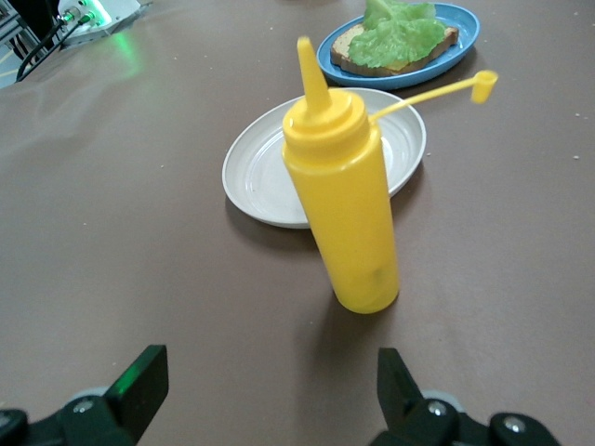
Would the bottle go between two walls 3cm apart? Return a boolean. False
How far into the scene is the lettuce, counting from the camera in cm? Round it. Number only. 42
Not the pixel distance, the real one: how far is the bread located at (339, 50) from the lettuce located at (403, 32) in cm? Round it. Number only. 9
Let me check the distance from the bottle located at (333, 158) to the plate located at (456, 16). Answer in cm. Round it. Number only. 44
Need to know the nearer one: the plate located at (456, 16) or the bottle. bottle
